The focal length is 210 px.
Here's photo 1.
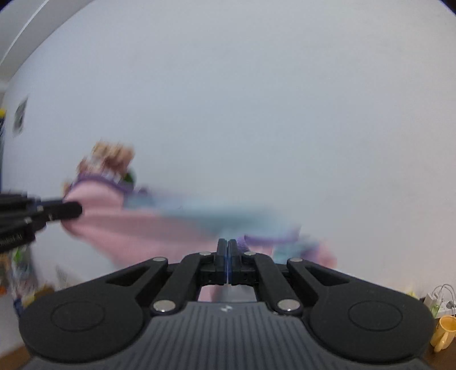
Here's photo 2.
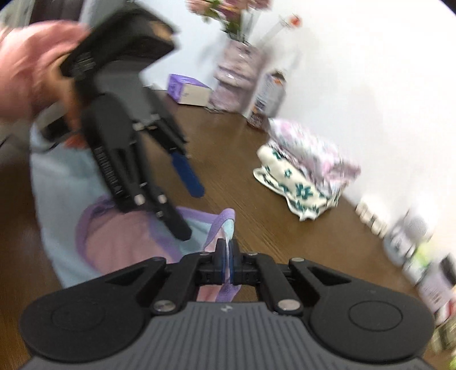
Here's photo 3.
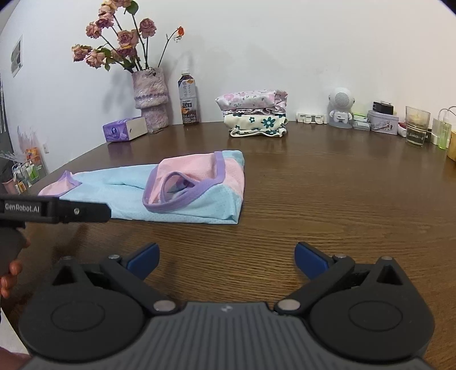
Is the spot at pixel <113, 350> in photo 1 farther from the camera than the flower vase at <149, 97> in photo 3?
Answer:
No.
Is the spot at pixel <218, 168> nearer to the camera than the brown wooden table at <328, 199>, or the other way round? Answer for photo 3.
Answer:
The brown wooden table at <328, 199>.
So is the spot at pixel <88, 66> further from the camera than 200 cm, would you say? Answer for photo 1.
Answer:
No.
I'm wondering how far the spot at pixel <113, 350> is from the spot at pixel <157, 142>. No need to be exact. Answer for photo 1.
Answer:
78 cm.
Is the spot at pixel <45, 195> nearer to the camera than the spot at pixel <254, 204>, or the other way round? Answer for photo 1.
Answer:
The spot at pixel <254, 204>.
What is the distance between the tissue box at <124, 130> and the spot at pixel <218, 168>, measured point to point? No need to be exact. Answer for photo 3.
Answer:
50 cm.
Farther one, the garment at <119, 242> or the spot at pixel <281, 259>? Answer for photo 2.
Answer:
The spot at pixel <281, 259>.
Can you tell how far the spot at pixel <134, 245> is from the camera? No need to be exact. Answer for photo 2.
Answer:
20 cm.
